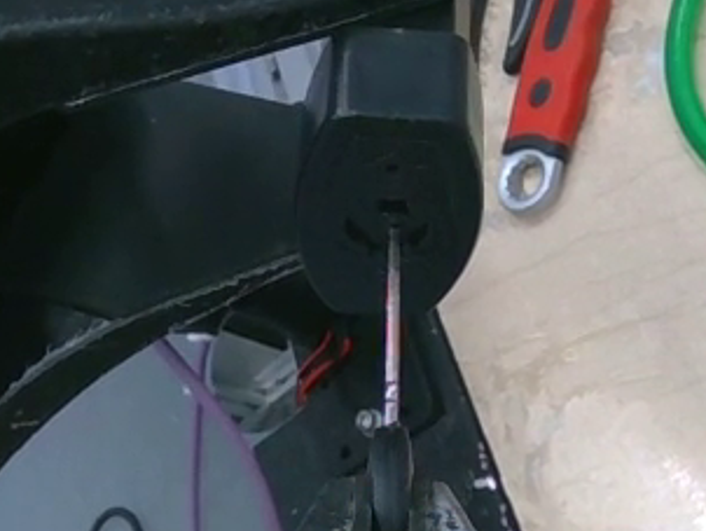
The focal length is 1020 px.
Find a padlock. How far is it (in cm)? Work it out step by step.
Location: (393, 192)
Edge pixels: (300, 173), (480, 173)
Size in the image = 480 - 300 = 180 px
Real size ≈ 2.7 cm
Distance = focal length * real size / size in the image = 1020 * 2.7 / 180 = 15.3 cm
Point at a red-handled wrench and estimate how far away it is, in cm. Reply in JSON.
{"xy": [562, 38], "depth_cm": 46.4}
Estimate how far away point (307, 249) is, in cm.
16.8
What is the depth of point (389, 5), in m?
0.14
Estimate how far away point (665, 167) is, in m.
0.43
